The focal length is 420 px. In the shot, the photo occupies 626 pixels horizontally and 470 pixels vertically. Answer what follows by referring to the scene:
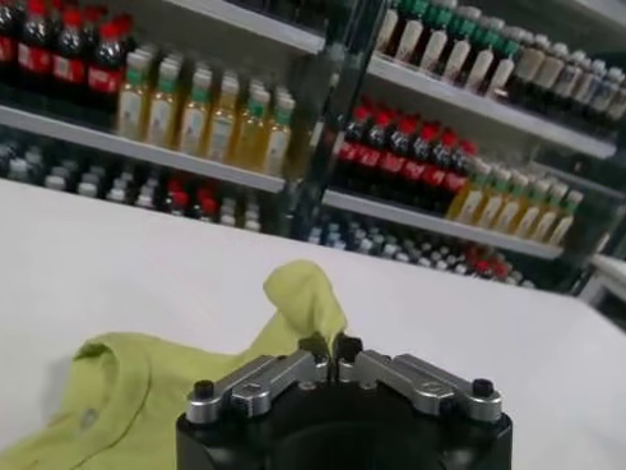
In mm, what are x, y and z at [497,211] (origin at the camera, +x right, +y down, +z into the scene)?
(577, -73, 1326)

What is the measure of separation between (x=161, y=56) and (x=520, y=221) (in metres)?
1.166

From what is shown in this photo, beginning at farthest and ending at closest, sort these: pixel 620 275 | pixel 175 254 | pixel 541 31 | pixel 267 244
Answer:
pixel 541 31
pixel 620 275
pixel 267 244
pixel 175 254

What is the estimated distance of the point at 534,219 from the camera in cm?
136.2

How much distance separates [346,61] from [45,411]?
2.816 feet

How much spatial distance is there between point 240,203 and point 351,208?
1.140 feet

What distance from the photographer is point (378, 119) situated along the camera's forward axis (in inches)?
44.95

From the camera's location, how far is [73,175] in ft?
3.593

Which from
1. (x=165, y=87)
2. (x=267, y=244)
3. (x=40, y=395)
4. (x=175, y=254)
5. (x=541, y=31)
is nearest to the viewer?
(x=40, y=395)

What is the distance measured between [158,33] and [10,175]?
1.788ft

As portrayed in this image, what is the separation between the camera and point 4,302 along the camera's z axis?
13.44 inches

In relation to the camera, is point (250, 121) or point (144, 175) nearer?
point (250, 121)

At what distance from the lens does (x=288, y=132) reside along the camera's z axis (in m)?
1.082

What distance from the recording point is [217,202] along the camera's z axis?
1.238 metres

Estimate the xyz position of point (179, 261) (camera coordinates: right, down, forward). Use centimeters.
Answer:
(-15.5, 3.0, 48.2)

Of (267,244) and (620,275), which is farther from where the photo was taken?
(620,275)

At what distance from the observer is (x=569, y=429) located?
0.454 meters

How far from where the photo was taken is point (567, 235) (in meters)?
1.422

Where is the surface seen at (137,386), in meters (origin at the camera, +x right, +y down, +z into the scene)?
(-0.127, 0.108, 0.296)

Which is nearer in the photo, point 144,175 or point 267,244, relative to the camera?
point 267,244

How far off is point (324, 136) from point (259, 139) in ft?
0.606

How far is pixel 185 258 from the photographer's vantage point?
1.616 feet

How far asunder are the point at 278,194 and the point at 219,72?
348 millimetres
